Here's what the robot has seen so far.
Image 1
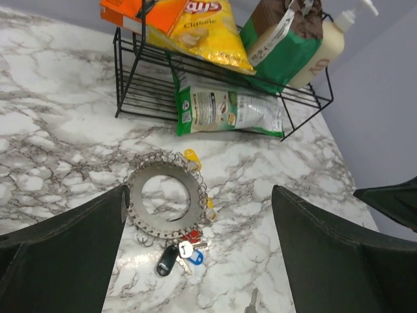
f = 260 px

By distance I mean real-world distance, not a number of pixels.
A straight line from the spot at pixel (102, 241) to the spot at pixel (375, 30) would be 925 mm long.
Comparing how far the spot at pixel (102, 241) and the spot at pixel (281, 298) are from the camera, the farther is the spot at pixel (281, 298).
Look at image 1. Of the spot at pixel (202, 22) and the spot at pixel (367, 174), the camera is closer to the spot at pixel (202, 22).
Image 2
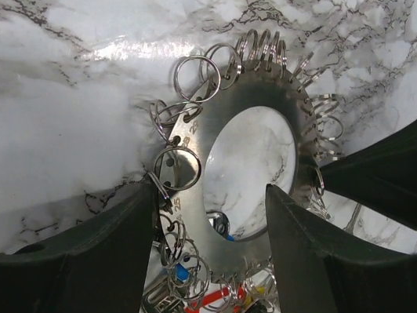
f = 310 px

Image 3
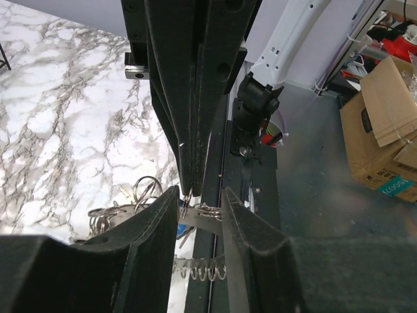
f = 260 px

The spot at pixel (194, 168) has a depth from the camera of 156 mm.
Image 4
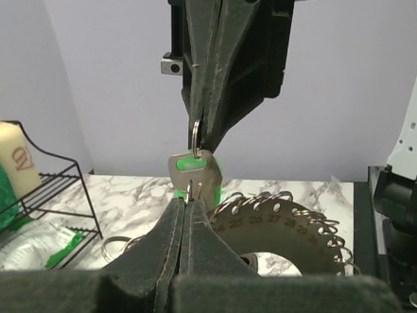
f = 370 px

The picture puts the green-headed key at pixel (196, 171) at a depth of 166 mm.
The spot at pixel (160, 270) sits 78 mm from the camera.
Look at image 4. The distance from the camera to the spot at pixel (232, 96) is 204 mm.
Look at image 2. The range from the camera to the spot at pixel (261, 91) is 186 mm.
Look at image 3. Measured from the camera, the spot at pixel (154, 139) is 540 mm away.
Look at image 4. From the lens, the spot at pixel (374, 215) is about 675 mm away.
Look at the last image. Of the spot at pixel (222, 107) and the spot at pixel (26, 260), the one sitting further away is the spot at pixel (26, 260).
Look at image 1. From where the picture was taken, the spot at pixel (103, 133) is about 434 mm away.
